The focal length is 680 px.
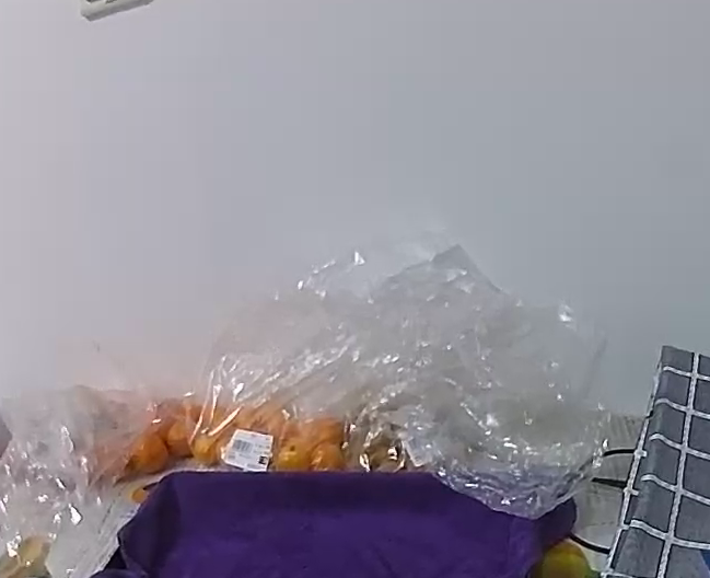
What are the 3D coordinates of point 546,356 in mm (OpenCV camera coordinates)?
(145, 50, 496)

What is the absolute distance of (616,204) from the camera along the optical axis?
2.063ft

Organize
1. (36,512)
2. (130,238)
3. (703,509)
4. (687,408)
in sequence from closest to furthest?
(703,509)
(687,408)
(36,512)
(130,238)

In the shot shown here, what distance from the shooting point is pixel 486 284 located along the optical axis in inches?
26.00

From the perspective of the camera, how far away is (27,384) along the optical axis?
2.717ft

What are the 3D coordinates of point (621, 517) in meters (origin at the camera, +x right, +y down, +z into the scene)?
(0.197, 0.168, 0.452)

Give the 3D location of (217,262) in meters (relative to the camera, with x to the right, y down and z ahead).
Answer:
(-0.151, -0.034, 0.729)

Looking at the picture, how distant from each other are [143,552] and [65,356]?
373 millimetres

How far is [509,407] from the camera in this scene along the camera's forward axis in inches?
21.54

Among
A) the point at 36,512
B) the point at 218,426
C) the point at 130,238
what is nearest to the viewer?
the point at 36,512

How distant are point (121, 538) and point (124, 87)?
1.508 feet

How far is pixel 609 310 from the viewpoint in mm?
657

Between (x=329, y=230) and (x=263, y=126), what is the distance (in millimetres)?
131

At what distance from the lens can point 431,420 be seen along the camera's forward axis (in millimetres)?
573

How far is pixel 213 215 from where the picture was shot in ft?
2.349

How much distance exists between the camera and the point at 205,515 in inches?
22.31

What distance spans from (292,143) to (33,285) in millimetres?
374

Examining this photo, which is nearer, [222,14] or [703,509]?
[703,509]

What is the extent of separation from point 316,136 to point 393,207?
0.108m

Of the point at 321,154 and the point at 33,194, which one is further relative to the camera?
the point at 33,194

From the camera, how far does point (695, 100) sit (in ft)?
1.917

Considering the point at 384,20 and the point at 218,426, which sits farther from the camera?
the point at 218,426

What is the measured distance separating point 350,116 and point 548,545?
44.1 centimetres
